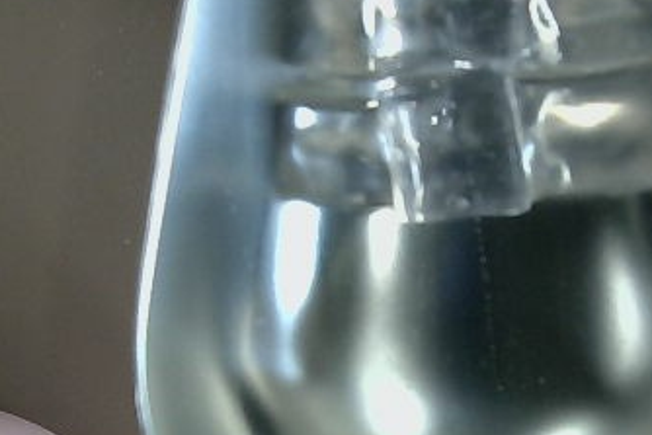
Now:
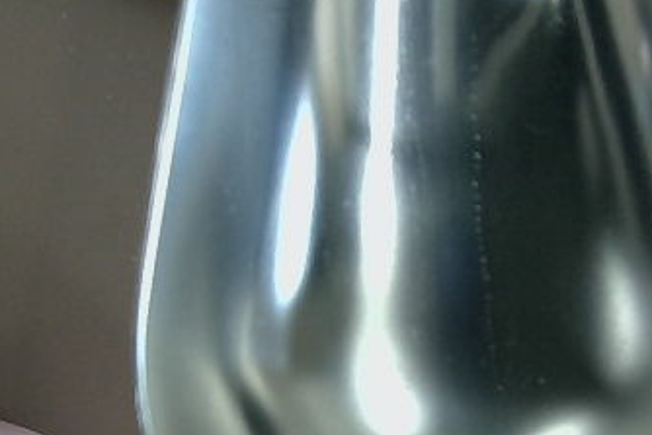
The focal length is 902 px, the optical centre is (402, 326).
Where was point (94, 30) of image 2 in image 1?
[85, 4]
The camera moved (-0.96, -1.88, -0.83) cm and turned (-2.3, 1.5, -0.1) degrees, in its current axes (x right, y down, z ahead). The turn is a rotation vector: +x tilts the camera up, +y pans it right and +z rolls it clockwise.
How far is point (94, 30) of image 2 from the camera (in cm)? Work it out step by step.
Same point in image 1: (85, 4)
Lens distortion: small
With the camera's turn undone = (85, 4) rotated by (2.3, -1.5, 0.1) degrees = (54, -41)
Shift in y = -41 − 30 = -71 px
Pixels from centre = -41 − 326 = -367 px
Depth = (focal length × move down − pixels from centre × move ahead) ÷ shift = (902 × (-1.88) − (-367) × (-0.83)) ÷ (-71) = (-1695.76 − 304.61) ÷ (-71) = -2000.37 ÷ (-71) = 28.2 cm
